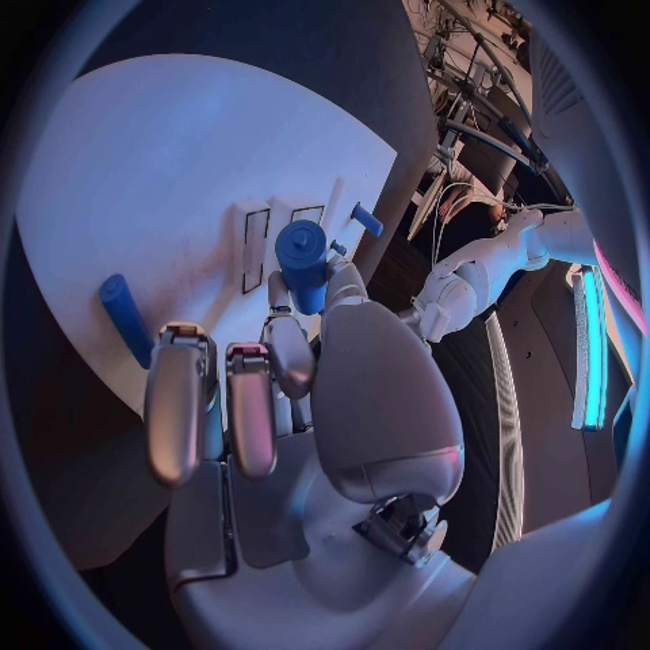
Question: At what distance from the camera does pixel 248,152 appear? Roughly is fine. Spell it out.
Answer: eighty millimetres

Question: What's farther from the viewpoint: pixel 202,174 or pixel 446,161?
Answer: pixel 446,161

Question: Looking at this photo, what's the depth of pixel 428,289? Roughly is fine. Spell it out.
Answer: three hundred two millimetres

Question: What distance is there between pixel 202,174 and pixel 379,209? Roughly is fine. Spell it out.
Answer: three hundred forty-six millimetres

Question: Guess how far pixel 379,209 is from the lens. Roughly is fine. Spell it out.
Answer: three hundred thirty-three millimetres

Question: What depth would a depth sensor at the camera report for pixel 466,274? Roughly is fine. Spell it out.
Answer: two hundred sixty-nine millimetres

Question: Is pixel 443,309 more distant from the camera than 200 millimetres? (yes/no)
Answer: yes

